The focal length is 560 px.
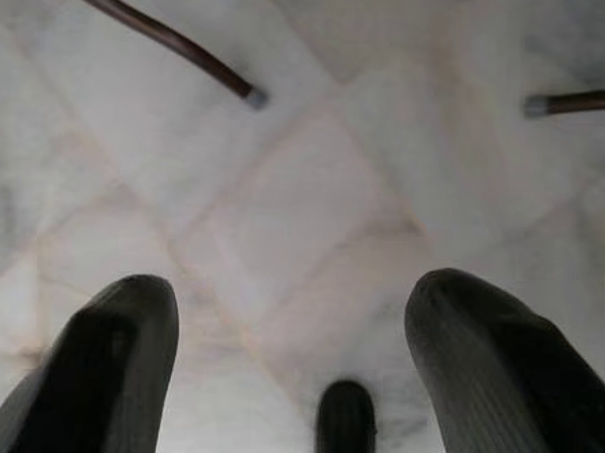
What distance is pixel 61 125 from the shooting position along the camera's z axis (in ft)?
2.406

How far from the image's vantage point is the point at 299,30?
2.524ft

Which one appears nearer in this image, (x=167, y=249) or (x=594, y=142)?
(x=167, y=249)

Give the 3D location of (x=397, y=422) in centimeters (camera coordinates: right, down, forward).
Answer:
(11.2, 23.2, 66.3)

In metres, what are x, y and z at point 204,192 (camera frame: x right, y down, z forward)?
(-0.125, -0.043, 0.707)

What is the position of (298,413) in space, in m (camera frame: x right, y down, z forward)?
(-0.006, 0.226, 0.664)

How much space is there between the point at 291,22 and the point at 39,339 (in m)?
0.534

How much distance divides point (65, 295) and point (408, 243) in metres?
0.436

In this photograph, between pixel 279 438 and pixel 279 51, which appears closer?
pixel 279 438

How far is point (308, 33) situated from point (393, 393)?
1.573 ft

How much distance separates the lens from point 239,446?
0.658 meters

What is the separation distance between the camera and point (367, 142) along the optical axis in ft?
2.381

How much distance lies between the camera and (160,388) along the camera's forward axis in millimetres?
87

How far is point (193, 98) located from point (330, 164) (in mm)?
198

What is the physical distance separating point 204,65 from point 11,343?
42.5 cm

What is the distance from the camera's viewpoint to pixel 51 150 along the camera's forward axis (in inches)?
28.60

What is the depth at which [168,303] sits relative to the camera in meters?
0.095

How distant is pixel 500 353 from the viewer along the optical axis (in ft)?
0.235

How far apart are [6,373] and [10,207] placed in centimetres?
21.8

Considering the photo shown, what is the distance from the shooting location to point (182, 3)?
774 millimetres
